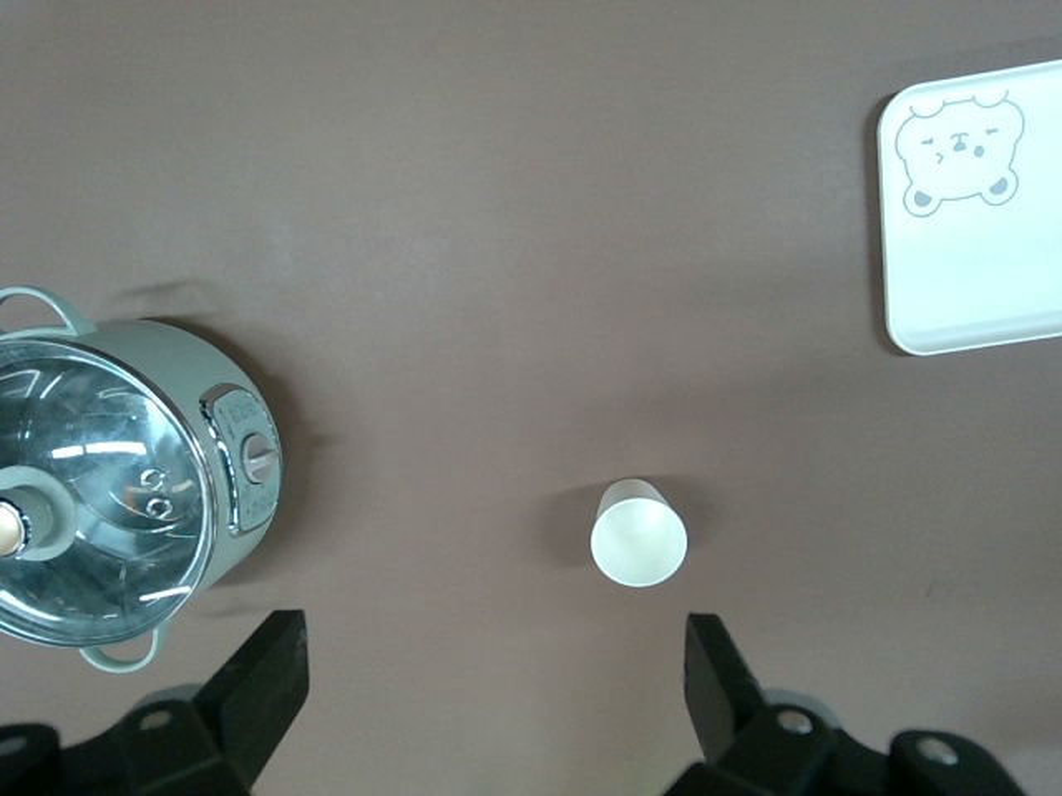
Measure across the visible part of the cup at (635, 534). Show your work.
Real span ≈ 7.5 cm
Opposite edges: (601, 569), (666, 505)
Apparent span = √((666 − 601)² + (569 − 505)²) = 91 px
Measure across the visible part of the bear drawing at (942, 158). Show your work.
Real span ≈ 8.9 cm
Opposite edges: (904, 164), (1014, 147)
Apparent span = √((1014 − 904)² + (164 − 147)²) = 111 px
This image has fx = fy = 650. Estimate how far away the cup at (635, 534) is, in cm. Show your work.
Distance = focal length × real span / apparent span = 650 × 7.5 / 91 = 53.6 cm
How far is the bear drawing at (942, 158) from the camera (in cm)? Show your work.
Distance = focal length × real span / apparent span = 650 × 8.9 / 111 = 52.1 cm
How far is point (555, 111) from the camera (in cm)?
53.5
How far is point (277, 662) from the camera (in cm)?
13.5
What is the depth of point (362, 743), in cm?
66.5
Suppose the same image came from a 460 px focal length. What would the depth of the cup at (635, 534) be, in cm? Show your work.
Distance = focal length × real span / apparent span = 460 × 7.5 / 91 = 37.9 cm
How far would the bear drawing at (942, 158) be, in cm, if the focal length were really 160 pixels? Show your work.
Distance = focal length × real span / apparent span = 160 × 8.9 / 111 = 12.8 cm
